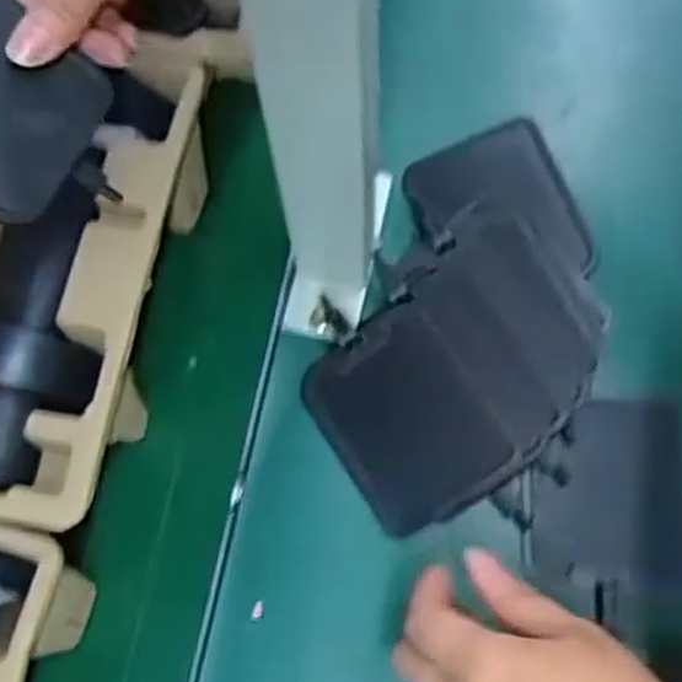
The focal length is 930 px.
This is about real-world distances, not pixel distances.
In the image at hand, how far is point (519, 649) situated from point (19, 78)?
295 mm

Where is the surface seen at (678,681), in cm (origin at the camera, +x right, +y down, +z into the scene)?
(15.3, 15.4, 42.6)

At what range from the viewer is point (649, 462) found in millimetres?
474

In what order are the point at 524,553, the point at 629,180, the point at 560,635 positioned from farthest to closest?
the point at 629,180 > the point at 524,553 > the point at 560,635

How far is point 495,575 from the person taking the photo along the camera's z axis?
38.4 cm

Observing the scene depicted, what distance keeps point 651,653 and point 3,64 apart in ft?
1.253

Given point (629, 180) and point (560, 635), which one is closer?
point (560, 635)

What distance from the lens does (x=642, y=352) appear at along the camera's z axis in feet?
1.855

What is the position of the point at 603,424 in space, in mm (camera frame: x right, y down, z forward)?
(134, 43, 480)

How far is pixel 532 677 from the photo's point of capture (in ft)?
1.107

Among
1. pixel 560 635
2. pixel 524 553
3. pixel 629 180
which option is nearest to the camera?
pixel 560 635

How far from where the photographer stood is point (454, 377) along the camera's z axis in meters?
0.475

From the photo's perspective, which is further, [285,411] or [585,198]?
[585,198]

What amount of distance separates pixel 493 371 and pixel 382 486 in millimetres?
82

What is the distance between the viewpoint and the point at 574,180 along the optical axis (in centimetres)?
55.5

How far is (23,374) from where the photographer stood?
1.324 feet

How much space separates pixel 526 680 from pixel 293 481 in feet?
0.642

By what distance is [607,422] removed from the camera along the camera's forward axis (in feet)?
1.576

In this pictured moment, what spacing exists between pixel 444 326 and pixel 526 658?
0.601 ft

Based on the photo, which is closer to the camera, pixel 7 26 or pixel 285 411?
pixel 7 26

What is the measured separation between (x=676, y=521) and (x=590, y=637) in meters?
0.132

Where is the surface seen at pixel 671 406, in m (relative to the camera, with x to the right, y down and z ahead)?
(0.170, 0.034, 0.485)

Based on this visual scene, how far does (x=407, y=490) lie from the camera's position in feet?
1.571
